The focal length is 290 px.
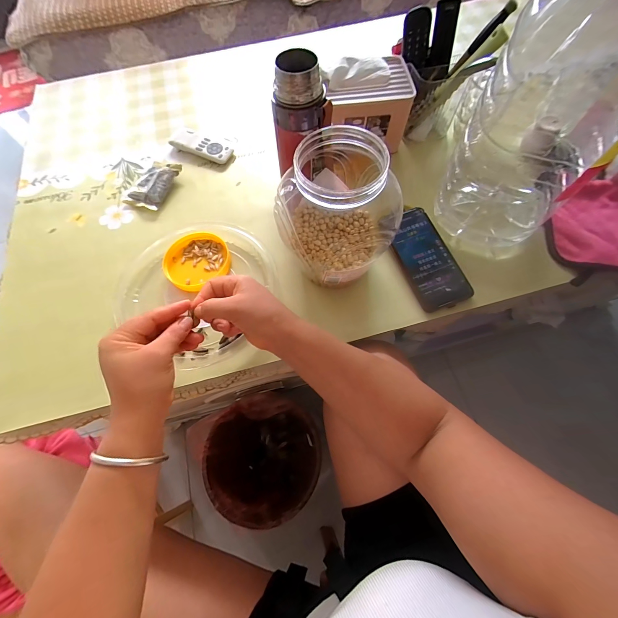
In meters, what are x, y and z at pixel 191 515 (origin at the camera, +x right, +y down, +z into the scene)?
(-0.298, 0.527, 0.736)

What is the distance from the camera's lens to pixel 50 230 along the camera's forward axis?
19.54 inches

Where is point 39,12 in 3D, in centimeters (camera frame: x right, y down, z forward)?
(-86.1, -94.5, 92.3)

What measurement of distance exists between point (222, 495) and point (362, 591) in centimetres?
34.2

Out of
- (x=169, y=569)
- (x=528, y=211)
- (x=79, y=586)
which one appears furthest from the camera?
(x=528, y=211)

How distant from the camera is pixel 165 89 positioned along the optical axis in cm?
63.5

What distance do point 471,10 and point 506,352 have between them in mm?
937

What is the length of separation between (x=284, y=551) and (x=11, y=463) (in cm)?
62.7

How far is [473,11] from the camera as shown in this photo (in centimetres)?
73.6

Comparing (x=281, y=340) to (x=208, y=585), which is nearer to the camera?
(x=281, y=340)

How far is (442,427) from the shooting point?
12.17 inches

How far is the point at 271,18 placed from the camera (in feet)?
3.212

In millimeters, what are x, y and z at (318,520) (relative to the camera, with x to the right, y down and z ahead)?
(24, 544, 744)

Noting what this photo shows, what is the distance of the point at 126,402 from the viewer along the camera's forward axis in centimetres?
26.6

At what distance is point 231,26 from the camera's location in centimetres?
97.7

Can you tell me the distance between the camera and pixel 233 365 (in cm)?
38.0

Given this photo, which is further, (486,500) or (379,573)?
(379,573)

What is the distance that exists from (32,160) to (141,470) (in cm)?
65.4

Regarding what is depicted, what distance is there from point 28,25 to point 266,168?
1083mm

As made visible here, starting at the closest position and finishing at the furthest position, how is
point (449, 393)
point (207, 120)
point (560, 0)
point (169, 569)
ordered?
point (560, 0) → point (169, 569) → point (207, 120) → point (449, 393)

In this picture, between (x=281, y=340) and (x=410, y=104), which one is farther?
(x=410, y=104)

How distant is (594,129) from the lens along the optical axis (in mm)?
359

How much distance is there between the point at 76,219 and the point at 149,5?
90.3cm
